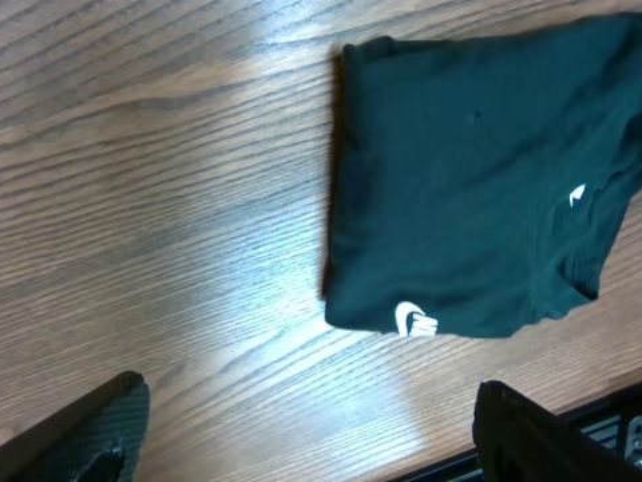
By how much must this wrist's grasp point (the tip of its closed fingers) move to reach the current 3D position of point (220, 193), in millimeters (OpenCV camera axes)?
(-52, -59, 136)

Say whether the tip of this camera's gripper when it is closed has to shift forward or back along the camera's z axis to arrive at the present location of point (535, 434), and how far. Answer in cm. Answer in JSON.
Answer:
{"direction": "back", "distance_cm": 2.4}

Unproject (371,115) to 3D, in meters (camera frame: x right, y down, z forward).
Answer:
(0.024, -0.061, 0.212)

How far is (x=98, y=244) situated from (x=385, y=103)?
166 mm

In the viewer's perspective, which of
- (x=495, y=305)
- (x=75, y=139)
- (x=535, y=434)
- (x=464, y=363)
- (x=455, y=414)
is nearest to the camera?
(x=535, y=434)

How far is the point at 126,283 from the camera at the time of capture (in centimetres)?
24.4

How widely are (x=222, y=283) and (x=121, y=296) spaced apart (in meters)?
0.058

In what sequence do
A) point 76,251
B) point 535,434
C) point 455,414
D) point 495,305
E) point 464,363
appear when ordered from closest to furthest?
1. point 535,434
2. point 76,251
3. point 495,305
4. point 464,363
5. point 455,414

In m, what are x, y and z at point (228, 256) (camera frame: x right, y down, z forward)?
(-0.054, 0.009, 0.250)

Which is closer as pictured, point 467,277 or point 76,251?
point 76,251

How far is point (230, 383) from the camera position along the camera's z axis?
0.296m

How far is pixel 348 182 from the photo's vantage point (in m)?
0.231

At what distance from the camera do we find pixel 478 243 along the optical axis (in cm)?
26.3

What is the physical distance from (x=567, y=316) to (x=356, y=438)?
0.191 meters

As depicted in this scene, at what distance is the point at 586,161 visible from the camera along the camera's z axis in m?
0.248

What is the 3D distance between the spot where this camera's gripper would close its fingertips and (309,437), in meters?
0.271

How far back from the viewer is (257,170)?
230 mm

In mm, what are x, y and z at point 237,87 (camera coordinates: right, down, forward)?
(-40, -74, 208)

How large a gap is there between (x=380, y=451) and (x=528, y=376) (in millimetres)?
138

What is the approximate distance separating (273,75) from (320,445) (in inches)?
10.99

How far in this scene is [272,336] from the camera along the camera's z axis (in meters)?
0.284

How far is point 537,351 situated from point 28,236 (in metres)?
0.358

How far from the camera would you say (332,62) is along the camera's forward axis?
0.212 metres

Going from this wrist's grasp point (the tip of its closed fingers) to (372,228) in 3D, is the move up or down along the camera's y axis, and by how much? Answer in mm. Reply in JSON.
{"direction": "up", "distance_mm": 41}

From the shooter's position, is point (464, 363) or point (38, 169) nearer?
point (38, 169)

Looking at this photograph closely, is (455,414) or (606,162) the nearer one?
(606,162)

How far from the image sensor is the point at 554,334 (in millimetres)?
341
